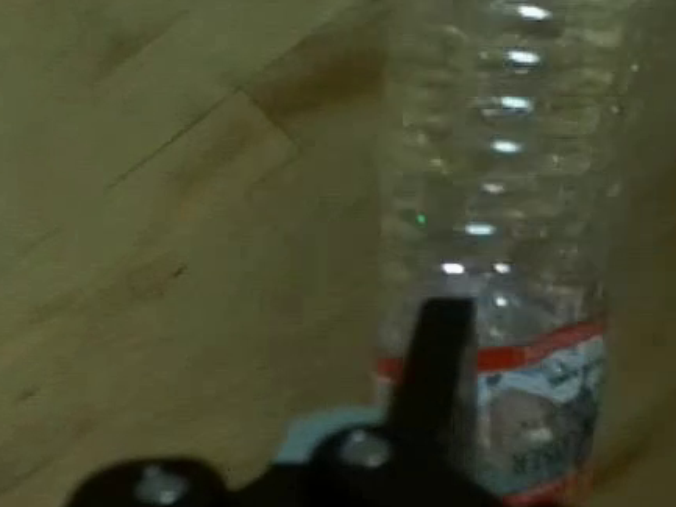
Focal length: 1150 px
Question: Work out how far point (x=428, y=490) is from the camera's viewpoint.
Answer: 0.110 m.

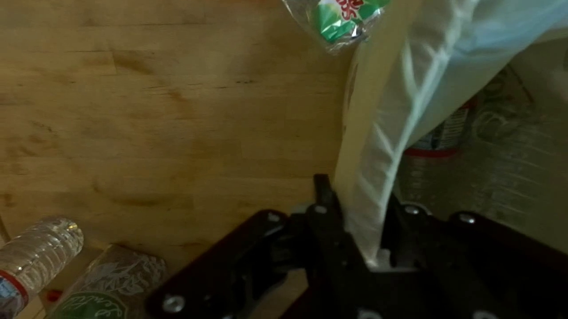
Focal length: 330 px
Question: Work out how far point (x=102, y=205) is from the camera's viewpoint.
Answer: 0.404 m.

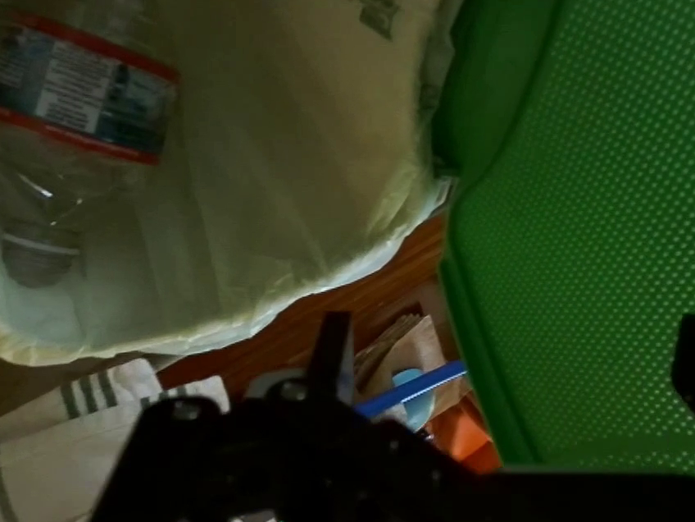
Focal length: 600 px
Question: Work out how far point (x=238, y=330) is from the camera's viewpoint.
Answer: 0.257 m.

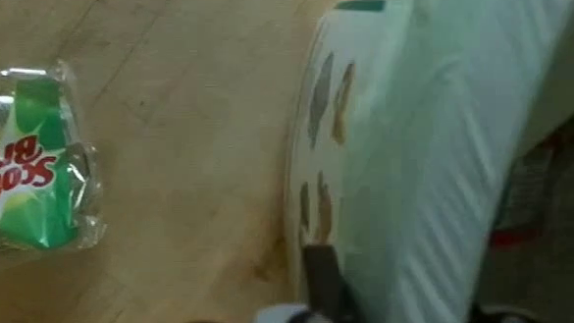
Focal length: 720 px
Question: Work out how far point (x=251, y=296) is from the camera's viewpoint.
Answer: 0.343 m.

